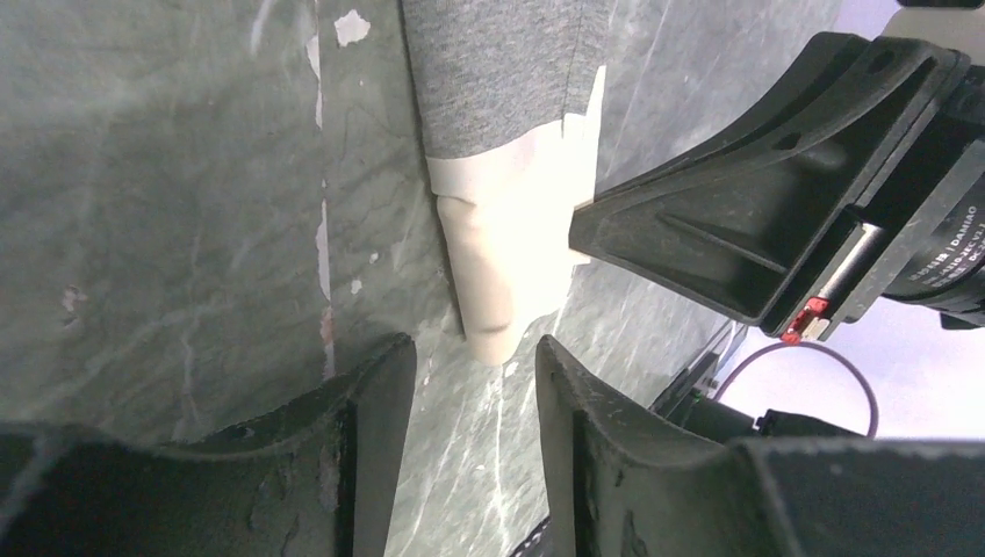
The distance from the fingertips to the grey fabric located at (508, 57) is eight centimetres.
